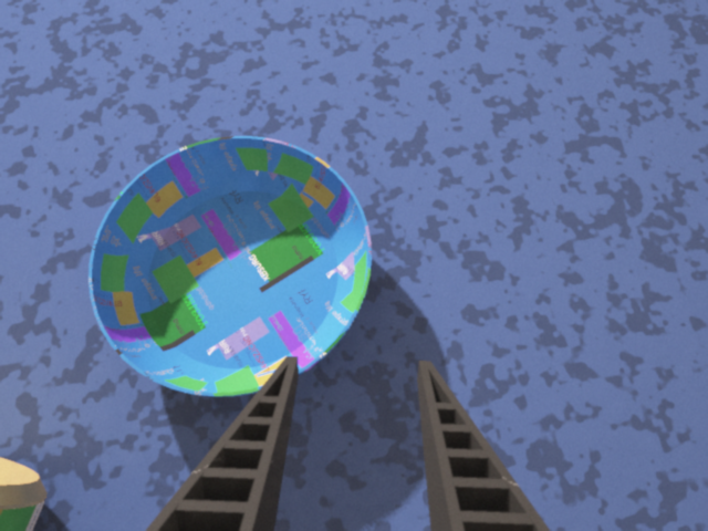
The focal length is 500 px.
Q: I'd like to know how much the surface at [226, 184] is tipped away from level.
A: 43 degrees
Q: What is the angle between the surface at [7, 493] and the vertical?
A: 4 degrees
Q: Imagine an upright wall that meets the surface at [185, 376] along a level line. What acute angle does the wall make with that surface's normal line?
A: 54 degrees
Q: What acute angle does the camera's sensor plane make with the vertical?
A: 68 degrees
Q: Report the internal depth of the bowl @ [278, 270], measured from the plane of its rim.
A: 2.2 cm
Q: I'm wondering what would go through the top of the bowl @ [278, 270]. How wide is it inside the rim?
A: 9.9 cm
